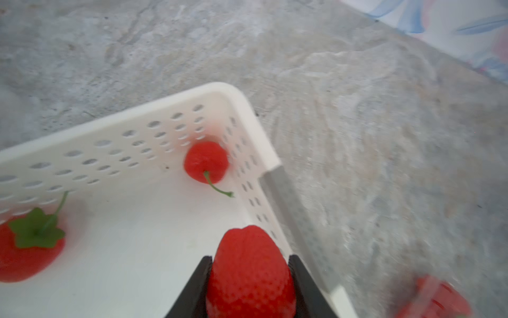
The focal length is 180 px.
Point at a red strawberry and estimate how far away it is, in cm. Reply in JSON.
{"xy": [251, 287], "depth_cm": 6.9}
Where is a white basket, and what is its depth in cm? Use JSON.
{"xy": [143, 220], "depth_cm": 16.3}
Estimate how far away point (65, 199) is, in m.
0.136
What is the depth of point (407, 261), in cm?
23.2
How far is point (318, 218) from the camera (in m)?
0.212
